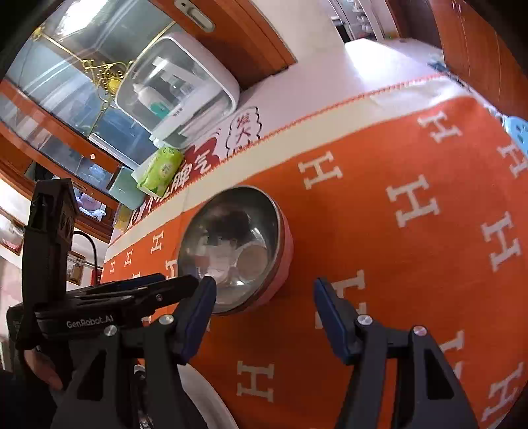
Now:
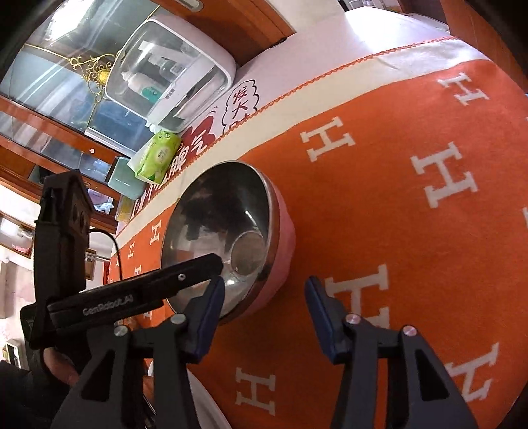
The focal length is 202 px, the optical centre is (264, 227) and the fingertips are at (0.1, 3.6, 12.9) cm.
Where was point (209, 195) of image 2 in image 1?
[224, 212]
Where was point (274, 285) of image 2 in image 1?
[275, 286]
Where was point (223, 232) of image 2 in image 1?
[233, 242]
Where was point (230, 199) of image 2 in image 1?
[241, 217]
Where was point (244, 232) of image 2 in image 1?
[249, 244]
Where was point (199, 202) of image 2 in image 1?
[216, 217]
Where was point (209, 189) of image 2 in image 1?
[224, 208]
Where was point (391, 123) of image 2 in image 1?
[374, 158]
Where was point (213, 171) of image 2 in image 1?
[228, 193]
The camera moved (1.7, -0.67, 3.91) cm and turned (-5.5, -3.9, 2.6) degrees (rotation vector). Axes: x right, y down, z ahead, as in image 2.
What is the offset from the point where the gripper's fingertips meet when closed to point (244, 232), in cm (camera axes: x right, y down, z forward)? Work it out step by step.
In image 1: (249, 244)
Lens distortion: small
Corrected for the turn = (249, 244) rotated by (5.5, 3.9, -2.6) degrees = (263, 225)
Shift in x = 263 − 244 = 19 px
Pixels from centre = 263 − 264 = -1 px
Depth = (focal length × move right − pixels from centre × move ahead) ÷ shift = (202 × 1.7 − (-1) × 3.91) ÷ 19 = (343.4 − (-3.91)) ÷ 19 = 347.31 ÷ 19 = 18.3 cm
Right of the camera = (x − centre x) × depth ÷ focal length = (244 − 264) × 18.3 ÷ 202 = -1.8 cm
Down from the camera = (y − centre y) × depth ÷ focal length = (232 − 227) × 18.3 ÷ 202 = 0.5 cm
Offset = (right, down, depth) − fingertips = (-1.8, 0.5, 18.3) − (0.1, 3.6, 12.9) = (-1.9, -3.1, 5.4) cm
If I closed now, would that point be between the fingertips? no
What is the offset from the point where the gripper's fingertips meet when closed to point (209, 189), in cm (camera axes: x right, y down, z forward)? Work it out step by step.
In image 1: (224, 208)
Lens distortion: small
Corrected for the turn = (224, 208) rotated by (5.5, 3.9, -2.6) degrees = (236, 190)
Shift in x = 236 − 209 = 27 px
Pixels from centre = 236 − 264 = -28 px
Depth = (focal length × move right − pixels from centre × move ahead) ÷ shift = (202 × 1.7 − (-28) × 3.91) ÷ 27 = (343.4 − (-109.48)) ÷ 27 = 452.88 ÷ 27 = 16.8 cm
Right of the camera ≈ -4.8 cm
Down from the camera ≈ -3.2 cm
Offset = (right, down, depth) − fingertips = (-4.8, -3.2, 16.8) − (0.1, 3.6, 12.9) = (-4.9, -6.8, 3.9) cm
If I closed now, would that point be between the fingertips? no
